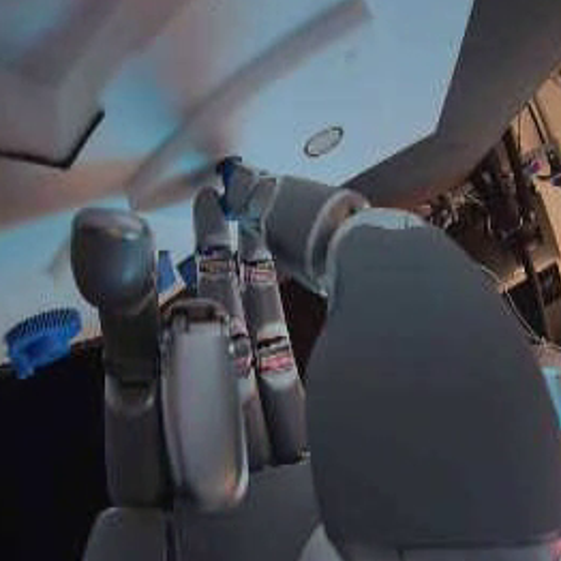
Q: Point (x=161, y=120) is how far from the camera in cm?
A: 8.8
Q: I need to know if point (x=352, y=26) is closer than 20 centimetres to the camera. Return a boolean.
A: true
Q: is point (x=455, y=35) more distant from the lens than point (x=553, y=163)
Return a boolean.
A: false
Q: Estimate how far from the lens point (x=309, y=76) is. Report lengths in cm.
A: 9.6
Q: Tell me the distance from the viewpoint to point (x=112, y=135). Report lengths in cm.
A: 8.3
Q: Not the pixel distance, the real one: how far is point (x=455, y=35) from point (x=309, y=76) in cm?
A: 7.9
